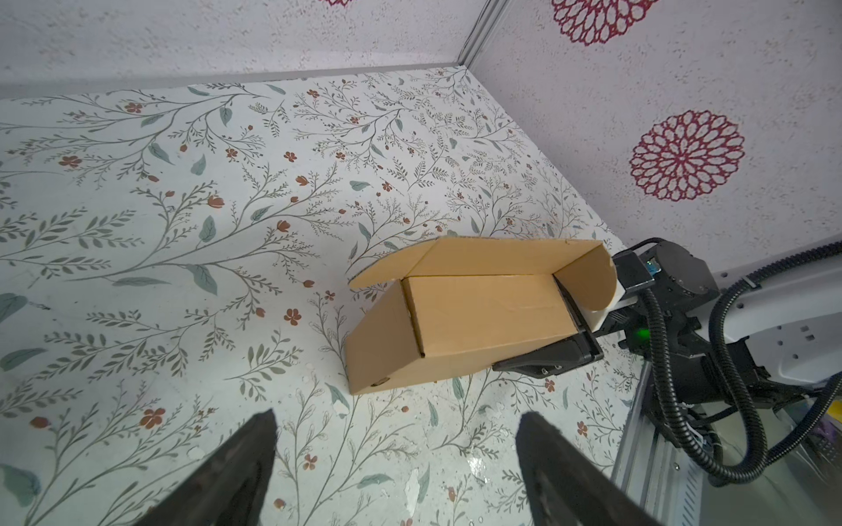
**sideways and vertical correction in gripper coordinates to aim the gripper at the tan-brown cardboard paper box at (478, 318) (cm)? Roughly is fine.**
Right: 5 cm and down: 3 cm

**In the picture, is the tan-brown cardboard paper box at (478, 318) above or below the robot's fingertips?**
Above

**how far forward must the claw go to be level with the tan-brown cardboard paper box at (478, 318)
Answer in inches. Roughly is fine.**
4 in

